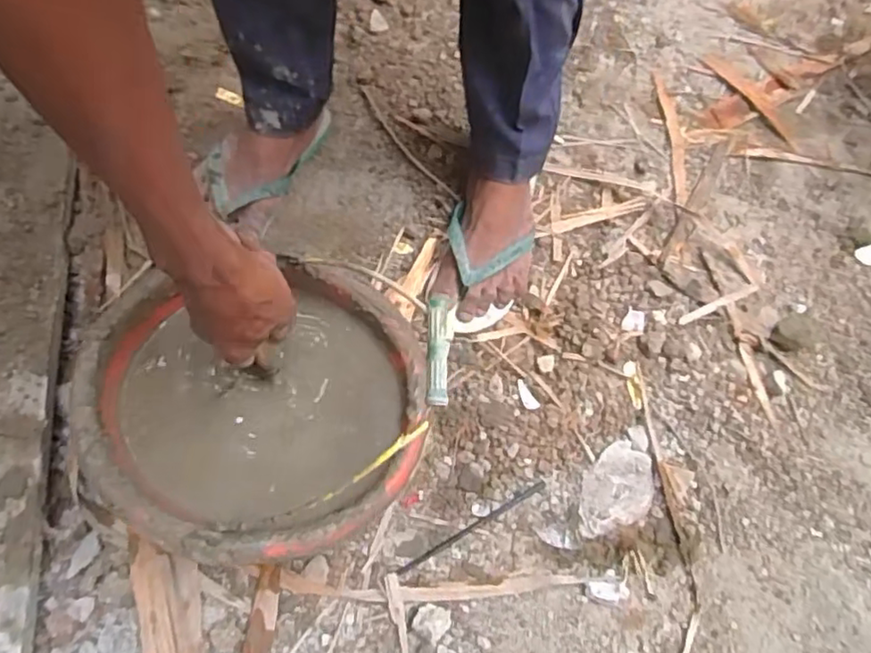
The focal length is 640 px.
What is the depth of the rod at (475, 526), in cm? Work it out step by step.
Edges: (396, 574), (545, 482)
Physical size ≈ 19.4 cm
Apparent size = sqrt((545 - 396)^2 + (574 - 482)^2) = 175 px
Depth = focal length * physical size / apparent size = 640 * 19.4 / 175 = 70.9 cm
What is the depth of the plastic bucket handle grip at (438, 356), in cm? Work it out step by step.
Edges: (440, 294), (439, 406)
Physical size ≈ 7.8 cm
Apparent size = sqrt((440 - 439)^2 + (406 - 294)^2) = 112 px
Depth = focal length * physical size / apparent size = 640 * 7.8 / 112 = 44.6 cm
